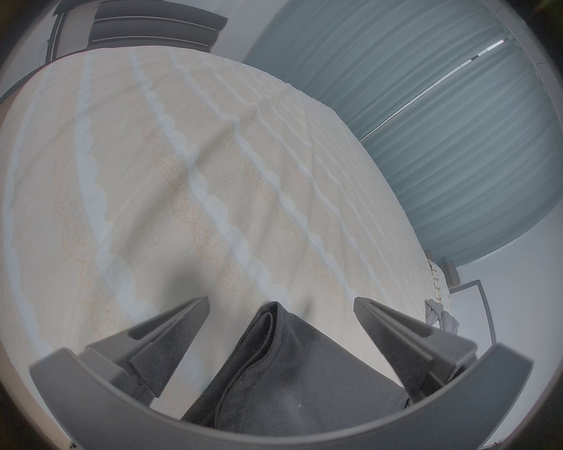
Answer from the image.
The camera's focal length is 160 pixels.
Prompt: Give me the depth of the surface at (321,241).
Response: Roughly 6.9 in

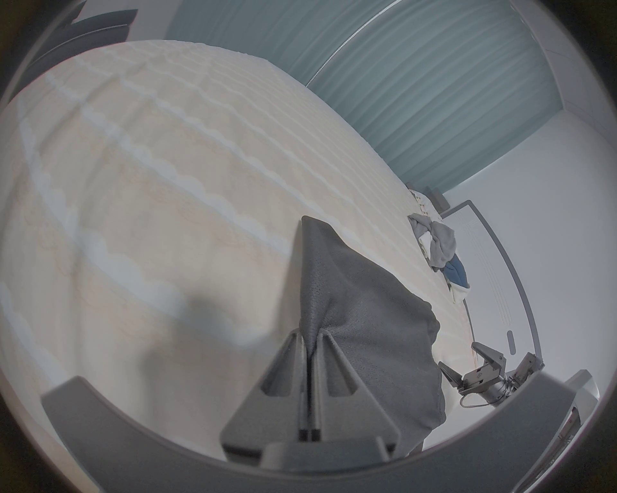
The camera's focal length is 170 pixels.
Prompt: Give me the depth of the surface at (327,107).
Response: Roughly 32.8 in

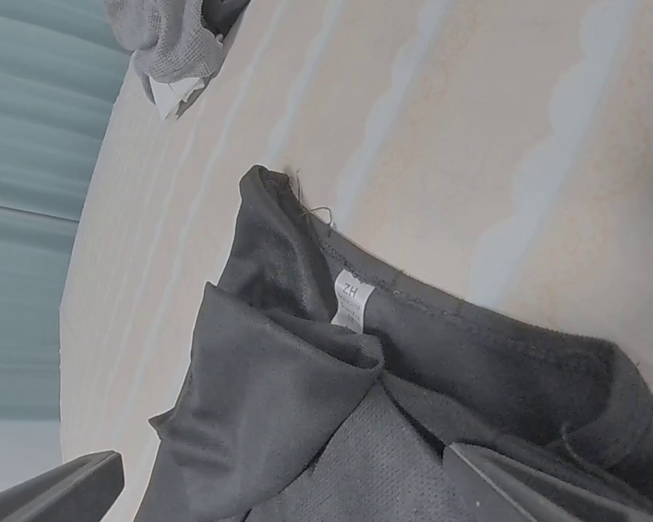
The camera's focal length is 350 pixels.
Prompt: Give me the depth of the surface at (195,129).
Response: Roughly 12.7 in

